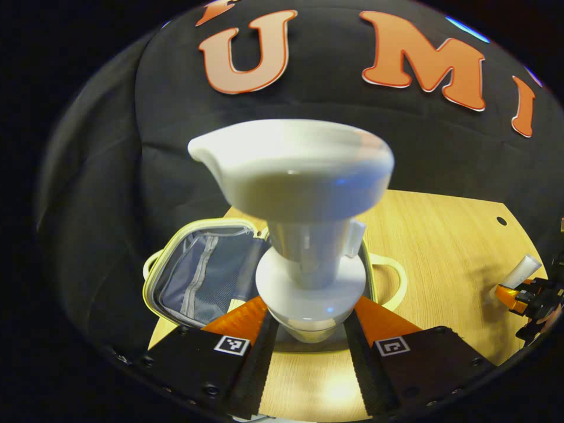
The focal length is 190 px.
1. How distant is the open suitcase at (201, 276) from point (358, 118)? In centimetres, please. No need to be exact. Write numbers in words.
Fifty-nine centimetres.
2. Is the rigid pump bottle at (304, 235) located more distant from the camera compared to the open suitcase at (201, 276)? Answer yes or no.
No.
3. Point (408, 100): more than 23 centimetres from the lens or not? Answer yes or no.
Yes.
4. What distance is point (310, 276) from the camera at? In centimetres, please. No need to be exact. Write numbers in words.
Eight centimetres.
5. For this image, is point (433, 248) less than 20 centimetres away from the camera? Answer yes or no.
No.
